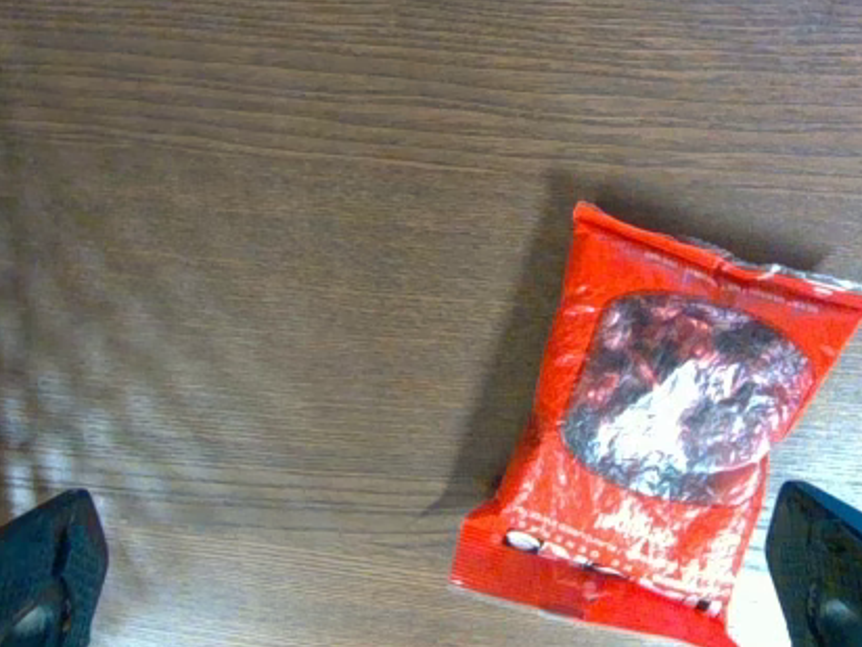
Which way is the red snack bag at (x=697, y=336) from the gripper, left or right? My answer: right.
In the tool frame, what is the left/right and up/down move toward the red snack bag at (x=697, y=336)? Move the gripper 0.093 m right and 0.053 m down.
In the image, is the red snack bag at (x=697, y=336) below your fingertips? No.
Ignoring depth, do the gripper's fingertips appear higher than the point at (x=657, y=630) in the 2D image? Yes.
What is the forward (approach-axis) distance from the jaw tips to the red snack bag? 0.143 m more.
